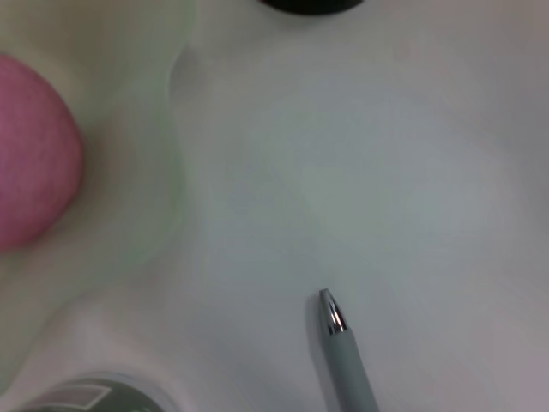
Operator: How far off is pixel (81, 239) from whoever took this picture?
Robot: From the viewpoint of this photo, pixel (81, 239) is 18.5 centimeters away.
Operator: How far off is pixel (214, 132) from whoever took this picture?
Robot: From the viewpoint of this photo, pixel (214, 132) is 20.7 centimeters away.
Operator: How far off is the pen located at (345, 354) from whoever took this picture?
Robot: From the viewpoint of this photo, the pen located at (345, 354) is 18.7 centimeters away.
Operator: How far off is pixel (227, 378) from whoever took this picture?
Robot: From the viewpoint of this photo, pixel (227, 378) is 19.0 centimeters away.
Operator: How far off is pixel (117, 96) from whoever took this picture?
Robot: From the viewpoint of this photo, pixel (117, 96) is 19.5 centimeters away.
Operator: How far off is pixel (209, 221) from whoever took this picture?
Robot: From the viewpoint of this photo, pixel (209, 221) is 20.0 centimeters away.
